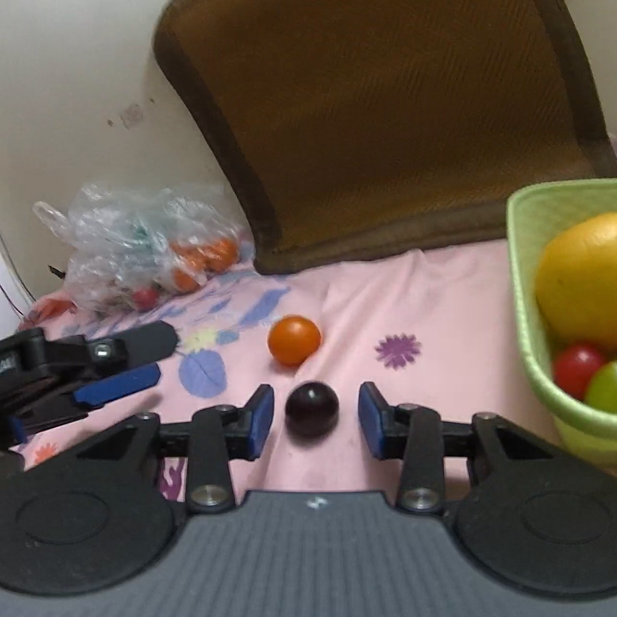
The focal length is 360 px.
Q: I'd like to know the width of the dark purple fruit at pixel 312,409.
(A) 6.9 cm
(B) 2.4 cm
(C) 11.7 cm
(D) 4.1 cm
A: B
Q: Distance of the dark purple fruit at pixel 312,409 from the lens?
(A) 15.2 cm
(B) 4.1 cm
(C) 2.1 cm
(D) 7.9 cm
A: A
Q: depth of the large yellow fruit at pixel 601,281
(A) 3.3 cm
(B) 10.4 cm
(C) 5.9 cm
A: B
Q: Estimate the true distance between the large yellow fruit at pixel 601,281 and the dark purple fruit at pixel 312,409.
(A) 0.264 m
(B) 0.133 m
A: B
